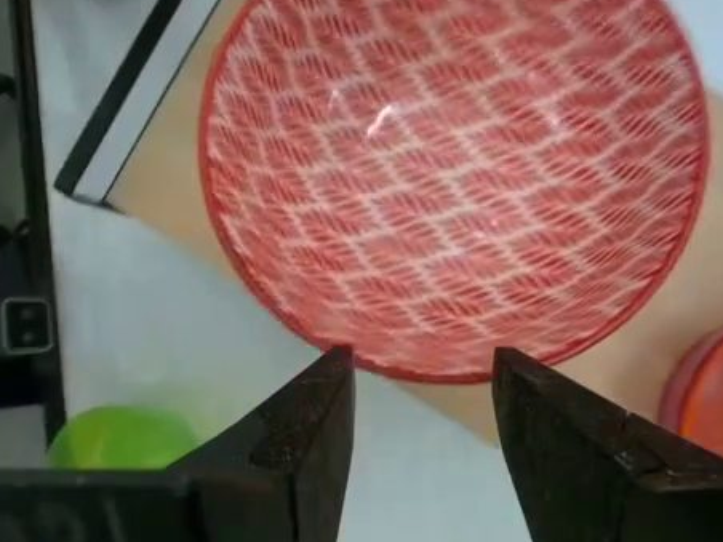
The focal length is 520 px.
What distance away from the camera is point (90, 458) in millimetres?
395

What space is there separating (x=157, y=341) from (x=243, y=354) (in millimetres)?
76

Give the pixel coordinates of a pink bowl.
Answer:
[451, 171]

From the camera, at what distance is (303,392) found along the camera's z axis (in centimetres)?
8.2

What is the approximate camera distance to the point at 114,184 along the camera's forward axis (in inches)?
11.17

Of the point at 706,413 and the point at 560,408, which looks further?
the point at 706,413

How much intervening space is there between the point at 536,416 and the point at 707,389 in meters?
0.19

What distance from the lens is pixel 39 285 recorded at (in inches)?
17.30

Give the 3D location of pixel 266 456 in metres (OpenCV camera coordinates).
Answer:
(-0.011, 0.022, 0.063)

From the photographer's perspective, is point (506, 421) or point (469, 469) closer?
point (506, 421)

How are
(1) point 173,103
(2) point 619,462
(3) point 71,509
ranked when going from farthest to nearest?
(1) point 173,103
(2) point 619,462
(3) point 71,509

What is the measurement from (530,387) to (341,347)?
0.129 feet

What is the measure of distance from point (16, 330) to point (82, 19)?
0.888 feet

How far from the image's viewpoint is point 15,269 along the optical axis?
1.409ft

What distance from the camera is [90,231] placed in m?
0.45

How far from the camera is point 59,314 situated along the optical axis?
0.45m

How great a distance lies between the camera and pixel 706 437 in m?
0.22

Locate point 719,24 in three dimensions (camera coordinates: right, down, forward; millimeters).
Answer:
(264, -182, 376)
